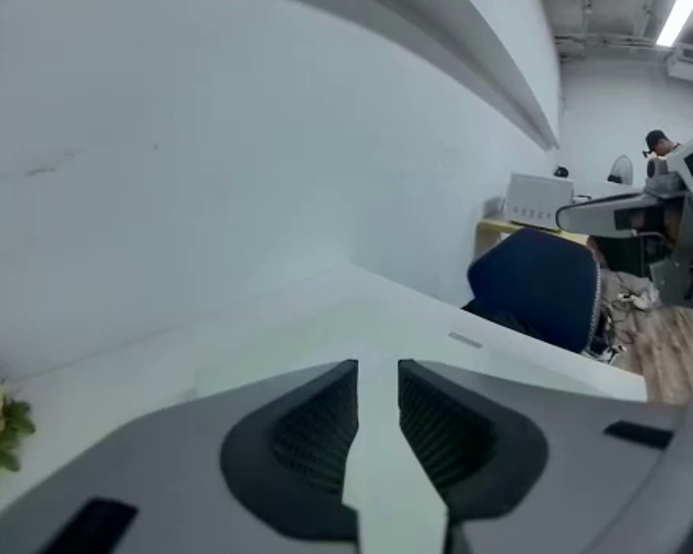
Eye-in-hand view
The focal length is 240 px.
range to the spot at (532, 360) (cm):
25.7
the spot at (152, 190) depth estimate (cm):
28.8
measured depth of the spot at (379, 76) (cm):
45.4
